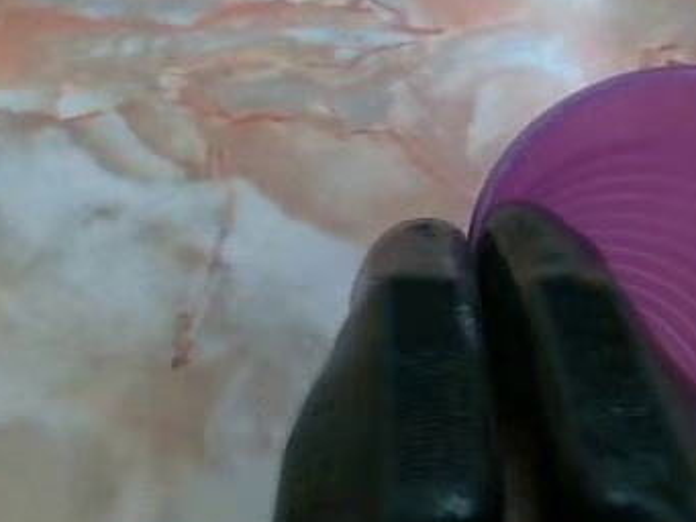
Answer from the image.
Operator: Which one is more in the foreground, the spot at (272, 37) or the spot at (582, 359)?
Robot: the spot at (582, 359)
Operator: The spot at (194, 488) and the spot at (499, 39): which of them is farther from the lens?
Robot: the spot at (499, 39)
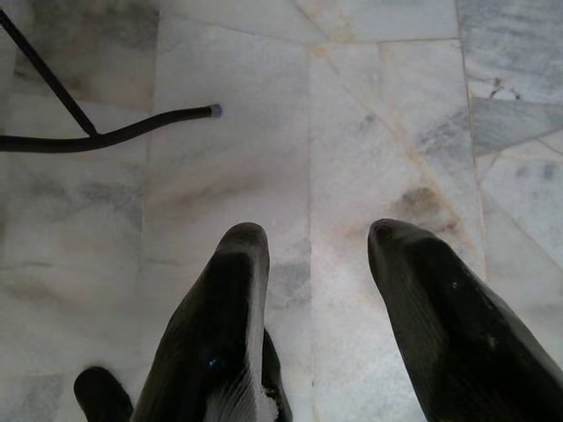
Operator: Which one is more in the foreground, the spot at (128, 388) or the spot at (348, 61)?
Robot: the spot at (128, 388)
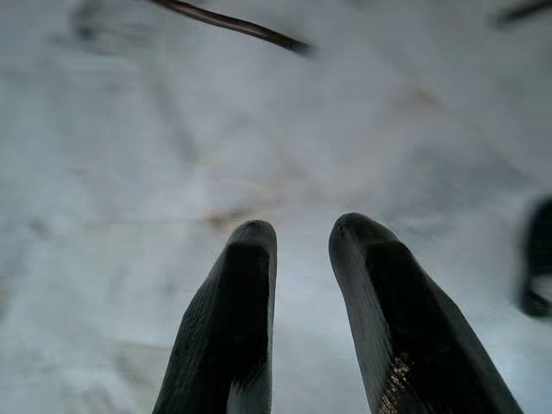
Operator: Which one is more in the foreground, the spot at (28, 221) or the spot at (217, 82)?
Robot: the spot at (217, 82)
